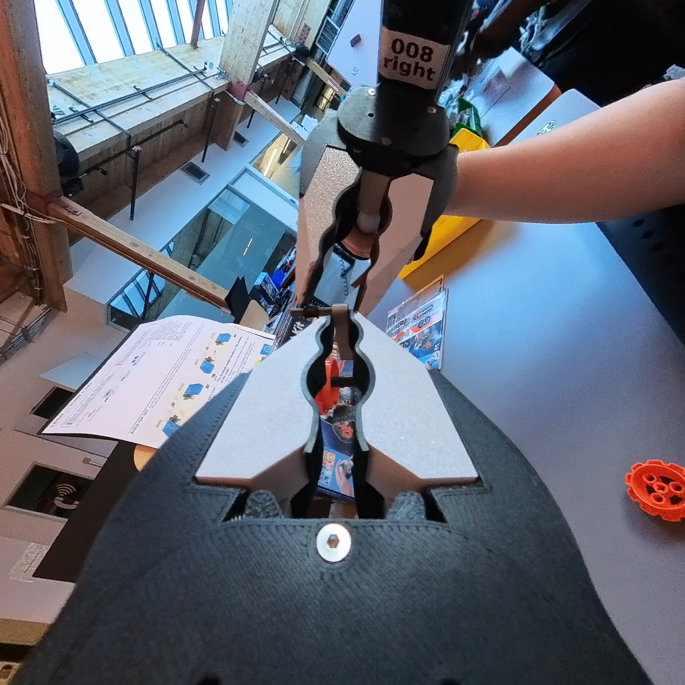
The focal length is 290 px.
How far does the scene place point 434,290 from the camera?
0.598 m

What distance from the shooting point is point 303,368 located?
0.097 metres

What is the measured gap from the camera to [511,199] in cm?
29.0

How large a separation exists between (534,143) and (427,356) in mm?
319

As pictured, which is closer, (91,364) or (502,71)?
(502,71)

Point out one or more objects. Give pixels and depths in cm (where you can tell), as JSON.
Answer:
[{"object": "grey beam", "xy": [343, 333]}, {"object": "yellow bin", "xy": [445, 233], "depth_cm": 62.2}, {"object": "colourful printed leaflet", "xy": [418, 329], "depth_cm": 57.4}, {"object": "grey table", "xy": [556, 333], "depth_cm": 33.9}, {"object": "loose orange gear wheel", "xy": [658, 489], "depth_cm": 20.8}]

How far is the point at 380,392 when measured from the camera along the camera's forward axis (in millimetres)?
87

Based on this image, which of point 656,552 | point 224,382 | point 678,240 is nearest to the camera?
point 656,552

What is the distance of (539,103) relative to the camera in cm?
63.0

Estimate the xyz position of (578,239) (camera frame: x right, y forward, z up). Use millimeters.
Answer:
(308, 375, 135)

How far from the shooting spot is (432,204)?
0.168 m

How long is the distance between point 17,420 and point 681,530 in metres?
5.092

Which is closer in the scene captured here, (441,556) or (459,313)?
(441,556)

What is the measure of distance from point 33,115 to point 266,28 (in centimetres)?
477.8

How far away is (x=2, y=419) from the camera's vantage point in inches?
126.87

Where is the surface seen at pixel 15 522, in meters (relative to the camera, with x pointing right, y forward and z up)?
(-3.365, 2.960, -1.854)

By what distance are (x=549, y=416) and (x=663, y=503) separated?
0.105 metres

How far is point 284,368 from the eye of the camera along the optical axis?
0.320ft
